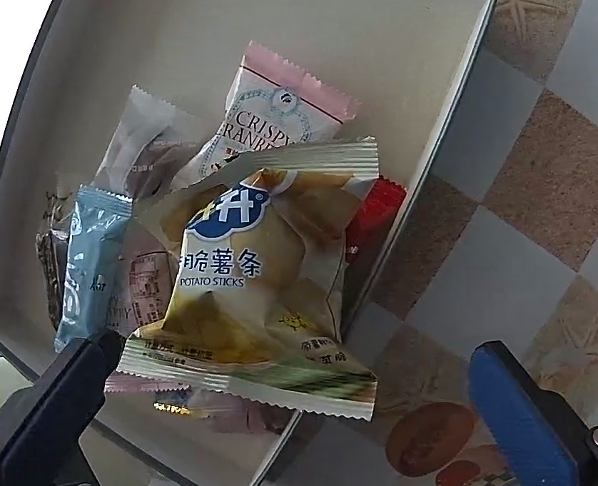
(1) Range to the point at column 71, row 0 in centimetres?
Solution: It's 18.4 centimetres away.
(2) At what distance from the camera does the point at column 377, row 122 appear in centimetres?
Solution: It's 17.3 centimetres away.
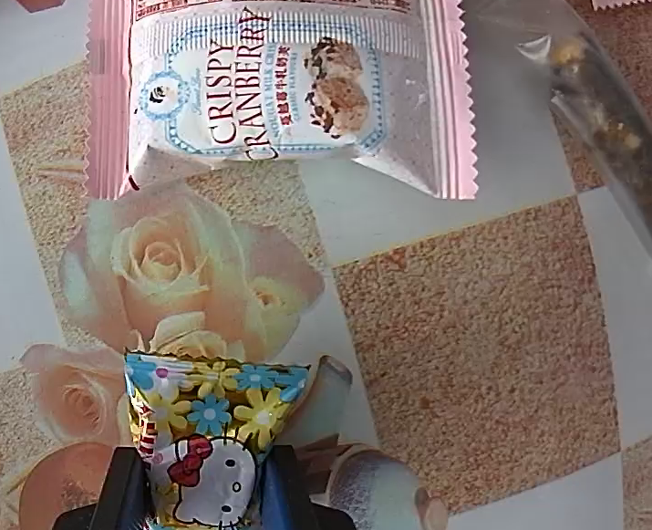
(3) Range to the point at column 300, row 177 in centimetres?
Solution: It's 11.9 centimetres away.
(4) At what distance from the camera does the point at column 515, row 429 appear in centimetres?
Solution: It's 12.3 centimetres away.
